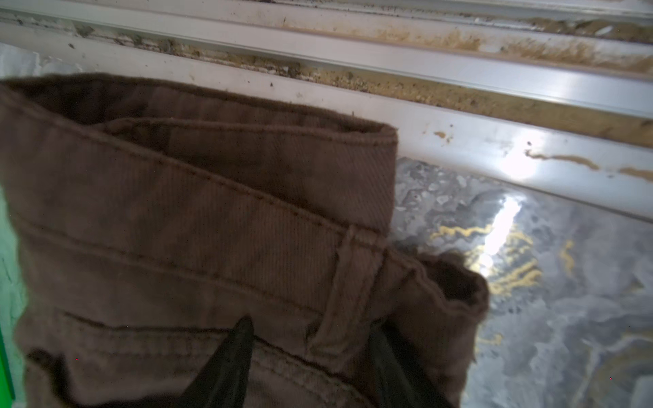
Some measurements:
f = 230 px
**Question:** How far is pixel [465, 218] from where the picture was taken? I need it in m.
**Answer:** about 0.081 metres

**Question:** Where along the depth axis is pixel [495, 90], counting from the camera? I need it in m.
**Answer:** about 0.084 metres

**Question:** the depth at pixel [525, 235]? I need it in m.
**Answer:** about 0.077 metres

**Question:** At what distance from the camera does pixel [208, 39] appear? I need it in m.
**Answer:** about 0.118 metres

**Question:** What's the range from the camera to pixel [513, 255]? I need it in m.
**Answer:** about 0.079 metres

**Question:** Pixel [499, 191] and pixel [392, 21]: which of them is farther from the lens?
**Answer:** pixel [392, 21]

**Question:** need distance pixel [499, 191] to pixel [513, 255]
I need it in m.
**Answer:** about 0.022 metres

